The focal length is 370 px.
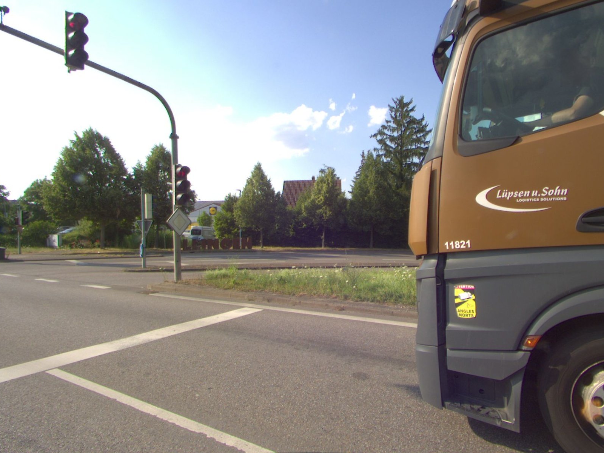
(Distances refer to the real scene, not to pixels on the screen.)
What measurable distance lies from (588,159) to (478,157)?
0.62 metres

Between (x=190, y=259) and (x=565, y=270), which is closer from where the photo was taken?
(x=565, y=270)

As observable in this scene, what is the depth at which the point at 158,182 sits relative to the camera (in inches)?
1280

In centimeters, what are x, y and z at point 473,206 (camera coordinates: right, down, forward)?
(121, -13, 260)

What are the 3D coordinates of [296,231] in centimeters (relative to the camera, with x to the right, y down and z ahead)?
(-65, 54, 4265)

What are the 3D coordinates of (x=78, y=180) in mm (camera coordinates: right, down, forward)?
(-17700, -3471, 29773)

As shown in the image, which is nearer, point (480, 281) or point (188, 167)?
point (480, 281)

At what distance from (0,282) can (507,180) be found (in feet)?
48.9

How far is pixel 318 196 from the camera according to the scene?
129ft

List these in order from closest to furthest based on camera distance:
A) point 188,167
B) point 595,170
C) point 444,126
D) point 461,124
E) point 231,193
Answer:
point 595,170 → point 461,124 → point 444,126 → point 188,167 → point 231,193

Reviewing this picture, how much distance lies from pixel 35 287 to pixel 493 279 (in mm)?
12464

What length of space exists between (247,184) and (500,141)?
3584 centimetres

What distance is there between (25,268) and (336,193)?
29.1 meters

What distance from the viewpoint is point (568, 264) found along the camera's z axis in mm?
2209

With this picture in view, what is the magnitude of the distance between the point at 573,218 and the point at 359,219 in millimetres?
37326

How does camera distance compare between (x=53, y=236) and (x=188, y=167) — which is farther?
(x=53, y=236)

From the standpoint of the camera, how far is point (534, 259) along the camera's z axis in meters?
2.34

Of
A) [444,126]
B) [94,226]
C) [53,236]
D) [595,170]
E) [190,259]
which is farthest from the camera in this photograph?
[53,236]

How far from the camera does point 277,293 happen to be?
8639mm

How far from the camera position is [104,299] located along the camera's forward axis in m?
8.98

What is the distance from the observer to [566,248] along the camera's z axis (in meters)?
2.27

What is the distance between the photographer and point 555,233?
2307 millimetres

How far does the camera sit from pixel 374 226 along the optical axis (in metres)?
41.1
